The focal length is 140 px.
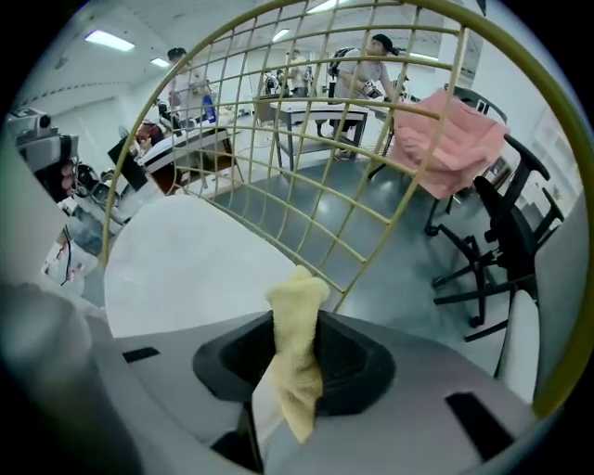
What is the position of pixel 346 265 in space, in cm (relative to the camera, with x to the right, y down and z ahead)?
(24.6, 12.6, 66.9)

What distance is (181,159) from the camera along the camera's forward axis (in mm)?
869

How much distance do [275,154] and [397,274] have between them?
2283mm

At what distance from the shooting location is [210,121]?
23.71 inches

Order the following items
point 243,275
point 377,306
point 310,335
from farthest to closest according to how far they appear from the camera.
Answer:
point 377,306
point 243,275
point 310,335

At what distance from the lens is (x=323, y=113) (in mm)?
778

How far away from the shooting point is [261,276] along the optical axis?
0.175 meters

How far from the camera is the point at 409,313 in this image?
49.7 centimetres

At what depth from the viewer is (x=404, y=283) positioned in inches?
22.83

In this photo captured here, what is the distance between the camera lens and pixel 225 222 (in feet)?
0.715

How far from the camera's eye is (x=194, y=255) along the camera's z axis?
0.633ft

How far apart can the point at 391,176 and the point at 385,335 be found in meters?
1.452

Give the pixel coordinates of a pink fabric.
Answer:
(454,140)

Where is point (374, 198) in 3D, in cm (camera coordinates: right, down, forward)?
(56.7, -31.5, 92.6)

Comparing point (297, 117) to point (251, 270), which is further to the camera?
point (297, 117)

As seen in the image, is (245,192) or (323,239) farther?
(245,192)

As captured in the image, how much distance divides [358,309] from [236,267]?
0.566m

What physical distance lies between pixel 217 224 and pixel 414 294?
2.739 ft
